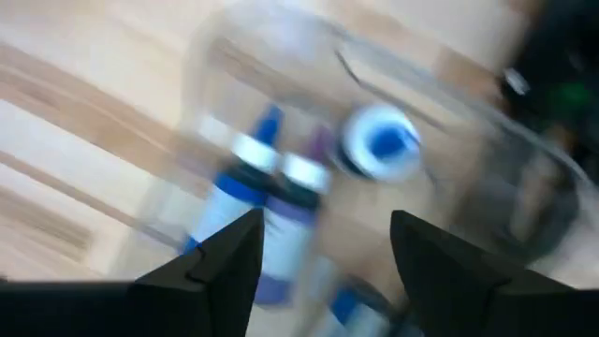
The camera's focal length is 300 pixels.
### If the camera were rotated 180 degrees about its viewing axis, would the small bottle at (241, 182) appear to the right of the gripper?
yes

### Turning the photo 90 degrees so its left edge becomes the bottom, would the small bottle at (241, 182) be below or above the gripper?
below

